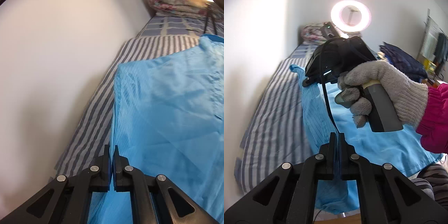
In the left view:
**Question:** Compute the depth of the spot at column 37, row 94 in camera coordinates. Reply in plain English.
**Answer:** The range from the camera to the spot at column 37, row 94 is 237 millimeters.

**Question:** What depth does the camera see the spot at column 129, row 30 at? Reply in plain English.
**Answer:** The distance between the camera and the spot at column 129, row 30 comes out to 487 millimeters.

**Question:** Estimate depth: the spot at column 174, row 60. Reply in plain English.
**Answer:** The spot at column 174, row 60 appears at a camera distance of 226 millimeters.

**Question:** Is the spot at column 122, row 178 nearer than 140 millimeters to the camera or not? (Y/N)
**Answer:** Y

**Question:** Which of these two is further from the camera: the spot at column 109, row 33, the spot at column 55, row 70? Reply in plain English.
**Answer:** Seen from the camera, of the spot at column 109, row 33 and the spot at column 55, row 70 the further one is the spot at column 109, row 33.

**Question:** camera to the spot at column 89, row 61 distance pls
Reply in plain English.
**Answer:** The distance between the camera and the spot at column 89, row 61 comes out to 347 millimeters.

